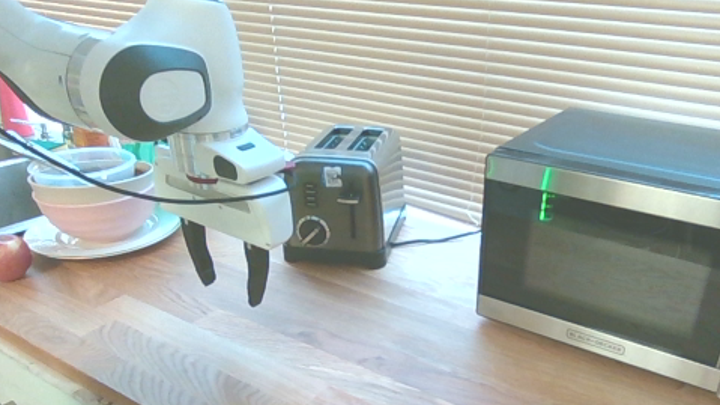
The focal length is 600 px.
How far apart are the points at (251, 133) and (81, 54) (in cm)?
18.2
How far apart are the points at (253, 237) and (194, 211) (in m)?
0.096
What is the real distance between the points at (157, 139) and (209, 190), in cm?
12.5
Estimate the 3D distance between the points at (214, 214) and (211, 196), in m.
0.021
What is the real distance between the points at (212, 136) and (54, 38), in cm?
15.6
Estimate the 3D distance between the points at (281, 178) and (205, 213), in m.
0.112
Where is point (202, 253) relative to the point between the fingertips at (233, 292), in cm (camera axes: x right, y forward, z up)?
-3.6, -1.2, 5.0
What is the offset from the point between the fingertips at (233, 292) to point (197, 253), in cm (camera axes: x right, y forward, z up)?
-4.1, -1.3, 4.9
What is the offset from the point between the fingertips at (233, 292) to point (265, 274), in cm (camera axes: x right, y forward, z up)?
5.1, -4.0, 2.2
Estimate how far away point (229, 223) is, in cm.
67.9
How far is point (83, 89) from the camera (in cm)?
51.9
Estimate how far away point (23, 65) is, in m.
0.543
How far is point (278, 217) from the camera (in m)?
0.649
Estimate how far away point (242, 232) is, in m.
0.672
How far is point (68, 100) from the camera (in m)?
0.537
